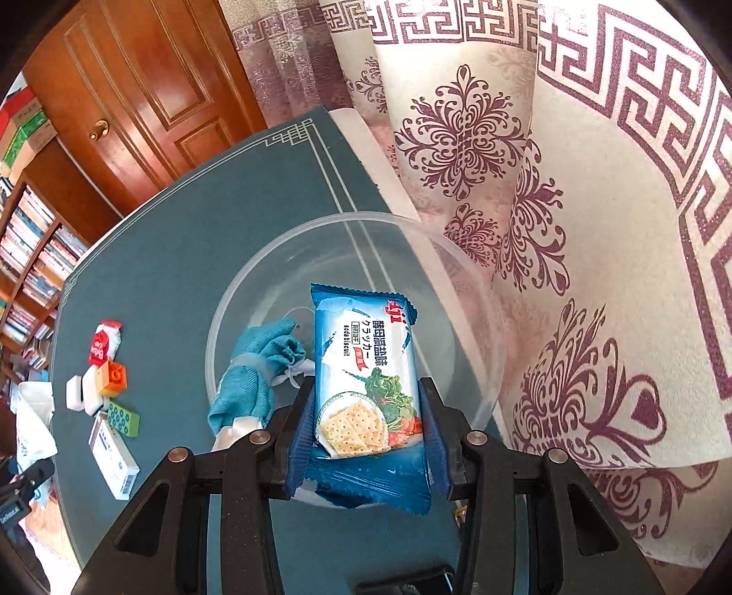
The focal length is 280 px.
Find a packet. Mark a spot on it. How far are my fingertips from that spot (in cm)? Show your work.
Where the fingertips would meet: at (369, 387), depth ≈ 12.9 cm
Packet: at (369, 449), depth ≈ 9.4 cm
Forward = object depth − fingertip depth = 9.4 − 12.9 = -3.5 cm
Right of the fingertips ≈ 0.0 cm
Down from the fingertips ≈ 1.4 cm
Straight-line distance = √(forward² + right² + down²) = √((-3.5)² + 0.0² + 1.4²) = 3.8 cm
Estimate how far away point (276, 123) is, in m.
0.44
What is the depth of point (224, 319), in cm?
21.5
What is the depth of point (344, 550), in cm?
15.4
